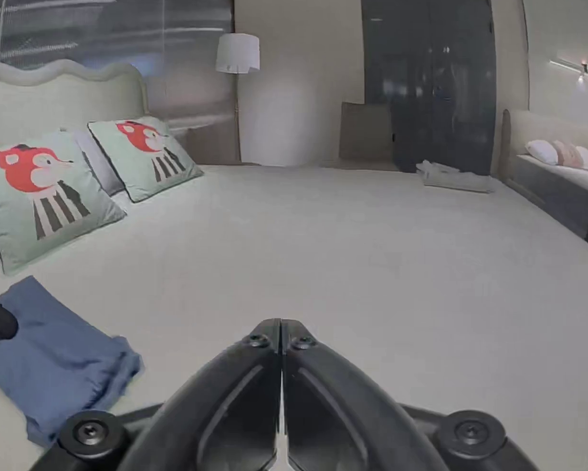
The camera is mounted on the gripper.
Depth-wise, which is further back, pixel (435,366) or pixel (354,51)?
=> pixel (354,51)
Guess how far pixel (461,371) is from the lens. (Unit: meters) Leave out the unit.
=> 0.27
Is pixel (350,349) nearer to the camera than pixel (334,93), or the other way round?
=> pixel (350,349)
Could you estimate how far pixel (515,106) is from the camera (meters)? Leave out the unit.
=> 2.03
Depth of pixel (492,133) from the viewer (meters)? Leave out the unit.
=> 2.24
